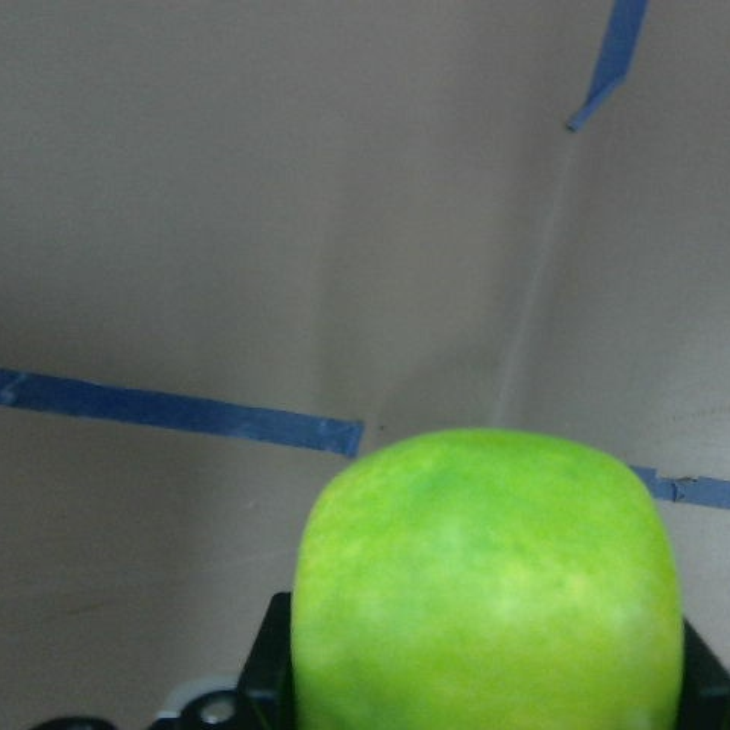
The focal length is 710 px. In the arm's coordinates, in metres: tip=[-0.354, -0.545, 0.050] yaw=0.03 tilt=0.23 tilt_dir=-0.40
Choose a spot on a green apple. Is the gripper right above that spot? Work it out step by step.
Green apple: pixel (487, 586)
Going straight down, the gripper lands at: (413, 517)
Error right in the picture ≈ -0.004 m
Error up in the picture ≈ 0.025 m (measured in the arm's xy plane; from this camera angle, the point appears below the landing spot)
Picture right, in the arm's axes = (cos(yaw), sin(yaw)) = (cos(0.03), sin(0.03)) = (1.000, 0.030)
Picture up, in the arm's axes = (-sin(yaw), cos(yaw)) = (-0.030, 1.000)
Move = error right × picture right + error up × picture up = -0.004 × (1.000, 0.030) + 0.025 × (-0.030, 1.000) = (-0.005, 0.025) m
Target = tip + move = (-0.354, -0.545) + (-0.005, 0.025) = (-0.359, -0.520) m
Length of the move = √((-0.005)² + 0.025²) = 0.025 m
Lined up (within 0.02 m)? 0.025 ≥ 0.02, so no
